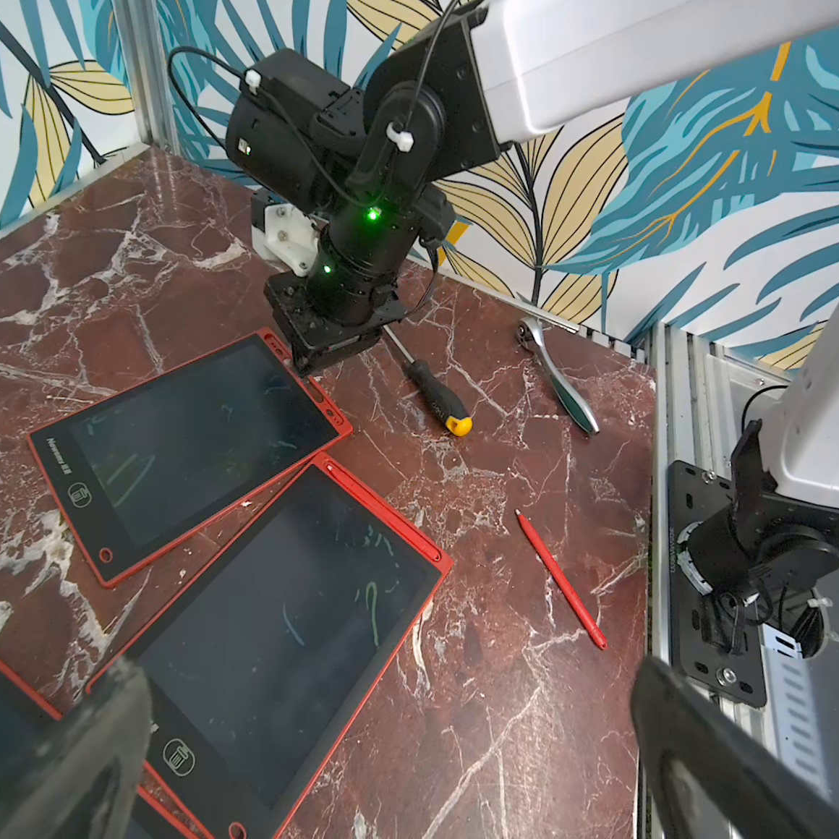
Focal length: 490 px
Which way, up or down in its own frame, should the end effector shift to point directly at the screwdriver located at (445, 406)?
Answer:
Down
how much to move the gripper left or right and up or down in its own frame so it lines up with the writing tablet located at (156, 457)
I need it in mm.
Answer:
Left 191 millimetres, down 130 millimetres
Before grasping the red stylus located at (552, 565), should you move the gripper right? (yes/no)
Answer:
Yes
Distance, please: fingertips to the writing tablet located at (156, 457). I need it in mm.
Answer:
360 millimetres
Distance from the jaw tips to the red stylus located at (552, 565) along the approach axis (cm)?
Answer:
24.7 centimetres
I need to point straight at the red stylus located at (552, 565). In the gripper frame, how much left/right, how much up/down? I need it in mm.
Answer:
Right 138 millimetres, down 214 millimetres
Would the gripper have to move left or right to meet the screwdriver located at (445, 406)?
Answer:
Right
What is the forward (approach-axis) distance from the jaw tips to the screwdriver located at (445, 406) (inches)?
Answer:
13.7 inches
